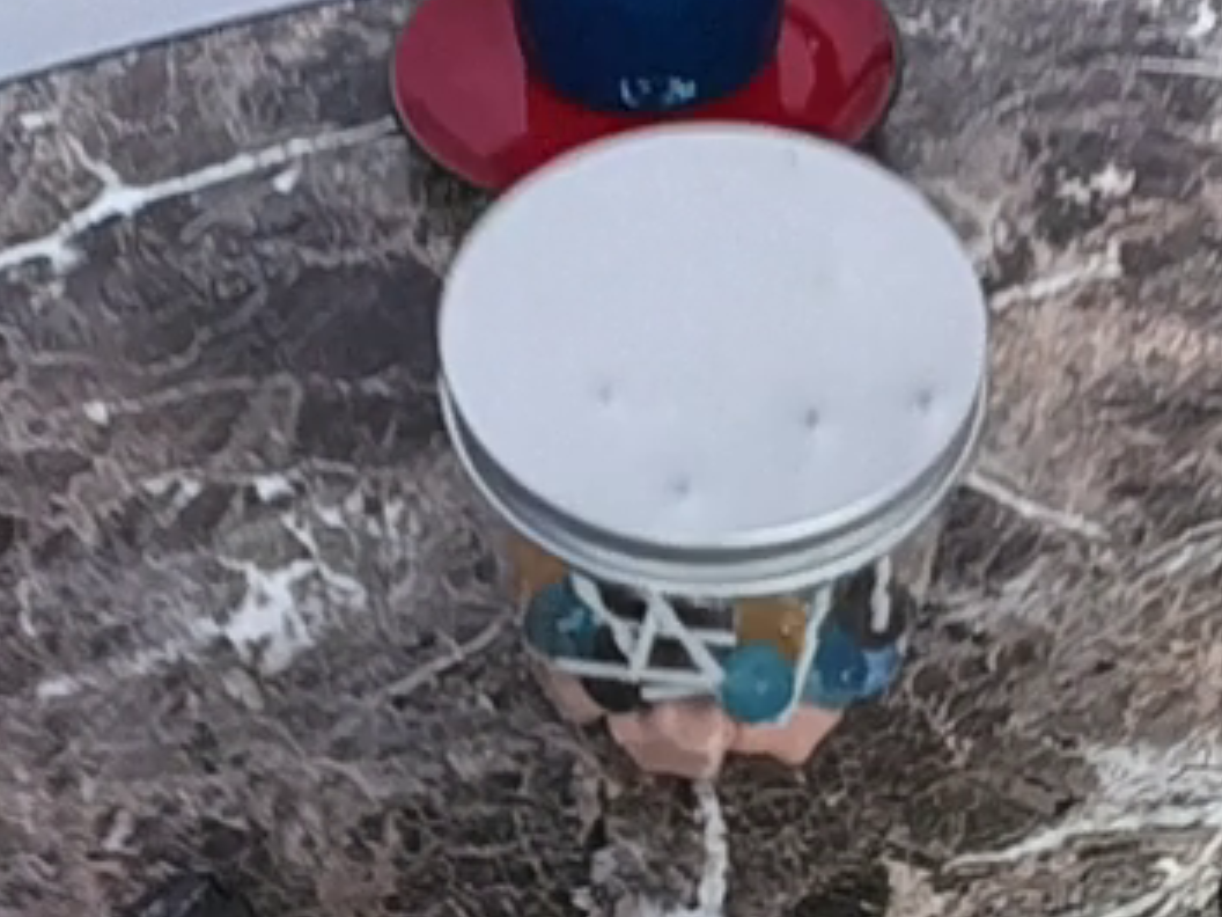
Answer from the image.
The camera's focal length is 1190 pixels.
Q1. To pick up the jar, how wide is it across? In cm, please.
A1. Approx. 7.3 centimetres.

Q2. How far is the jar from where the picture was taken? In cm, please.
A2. Approx. 17.8 centimetres.

